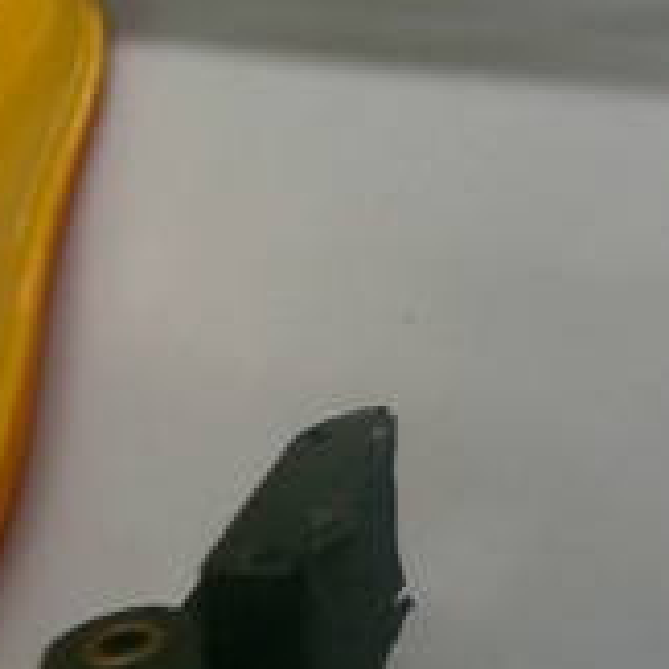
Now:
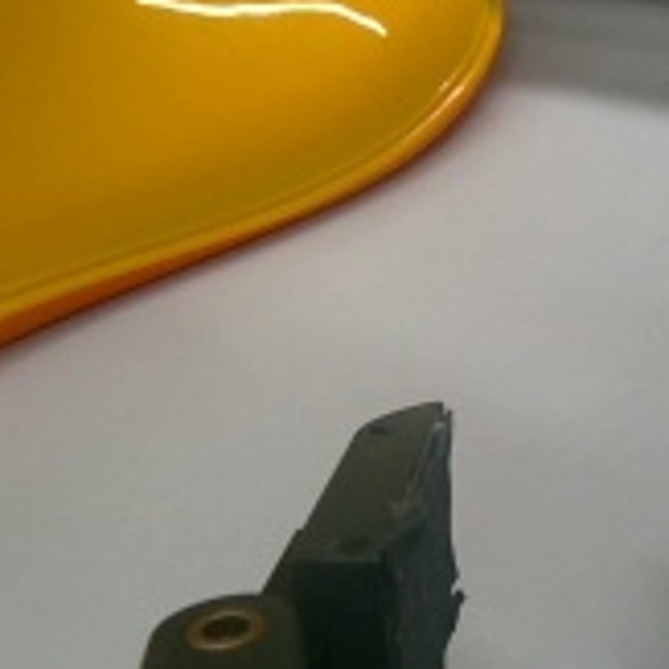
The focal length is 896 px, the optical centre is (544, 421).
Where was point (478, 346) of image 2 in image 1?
[156, 333]
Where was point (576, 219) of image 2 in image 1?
[258, 189]
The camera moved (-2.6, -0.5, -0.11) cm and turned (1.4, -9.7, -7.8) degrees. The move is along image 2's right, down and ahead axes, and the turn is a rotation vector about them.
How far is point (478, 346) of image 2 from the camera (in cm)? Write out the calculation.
In image 1: (156, 333)
Lens distortion: small
Corrected for the turn = (156, 333) rotated by (-1.4, 9.7, 7.8) degrees = (339, 320)
Parallax in x = 339 − 478 = -139 px
Pixels from centre = 339 − 544 = -205 px
Depth = (focal length × move right − pixels from centre × move ahead) / parallax = (896 × (-2.6) − (-205) × (-0.11)) / (-139) = (-2329.6 − 22.55) / (-139) = -2352.15 / (-139) = 16.9 cm
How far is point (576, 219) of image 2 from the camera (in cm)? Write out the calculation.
In image 1: (258, 189)
Lens distortion: small
Corrected for the turn = (258, 189) rotated by (-1.4, 9.7, 7.8) degrees = (450, 195)
Parallax in x = 450 − 576 = -126 px
Pixels from centre = 450 − 544 = -94 px
Depth = (focal length × move right − pixels from centre × move ahead) / parallax = (896 × (-2.6) − (-94) × (-0.11)) / (-126) = (-2329.6 − 10.34) / (-126) = -2339.94 / (-126) = 18.6 cm
